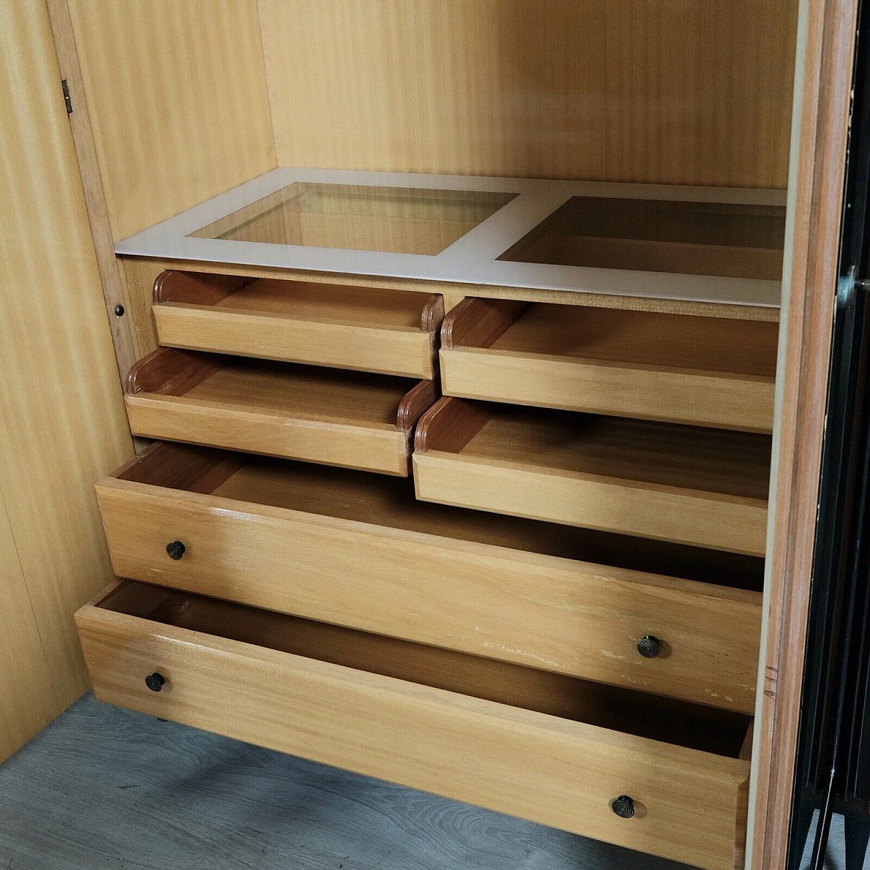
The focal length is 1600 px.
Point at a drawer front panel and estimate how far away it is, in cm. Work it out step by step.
Position in the image: (442, 589)
Edge pixels: (102, 516), (755, 657)
Size in pixels = sqrt((755 - 102)**2 + (657 - 516)**2) = 668 px
True size ~ 76.1 cm
Depth = focal length * true size / size in pixels = 1600 * 76.1 / 668 = 182.3 cm
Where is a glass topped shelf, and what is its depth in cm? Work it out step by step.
Position in the image: (491, 232)
Edge pixels: (121, 242), (779, 247)
Size in pixels = sqrt((779 - 121)**2 + (247 - 242)**2) = 658 px
True size ~ 81.6 cm
Depth = focal length * true size / size in pixels = 1600 * 81.6 / 658 = 198.4 cm
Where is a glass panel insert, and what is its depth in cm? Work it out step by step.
Position in the image: (360, 218)
Edge pixels: (190, 234), (514, 195)
Size in pixels = sqrt((514 - 190)**2 + (234 - 195)**2) = 326 px
True size ~ 42.4 cm
Depth = focal length * true size / size in pixels = 1600 * 42.4 / 326 = 208.1 cm
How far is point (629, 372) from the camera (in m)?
1.746
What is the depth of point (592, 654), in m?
1.774
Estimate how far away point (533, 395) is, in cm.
181.1
